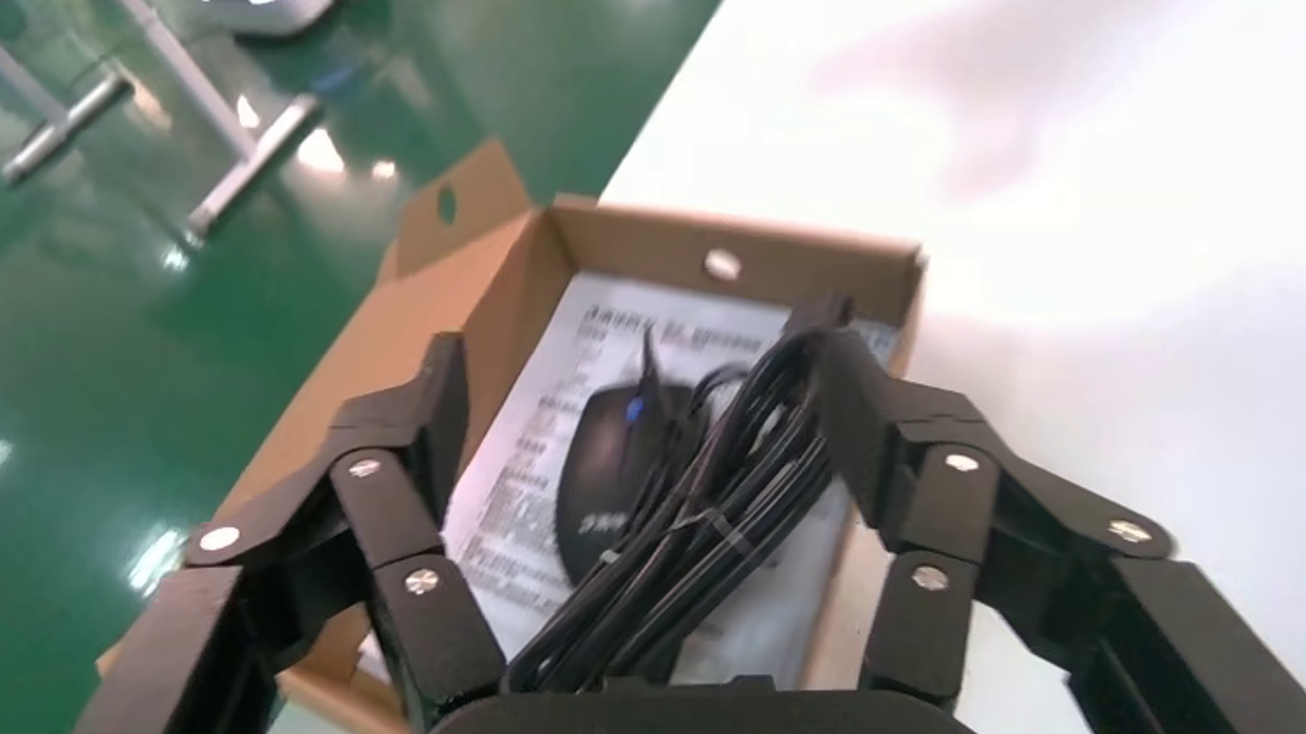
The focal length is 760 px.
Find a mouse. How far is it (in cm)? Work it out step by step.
Location: (627, 417)
Edge pixels: (558, 552), (657, 370)
Size in the image = √((657 - 558)² + (552 - 370)²) = 207 px
True size ≈ 8.7 cm
Depth = focal length · true size / size in the image = 760 · 8.7 / 207 = 31.9 cm
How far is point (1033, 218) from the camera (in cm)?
34.7
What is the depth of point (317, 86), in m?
2.24
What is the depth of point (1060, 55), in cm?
40.0
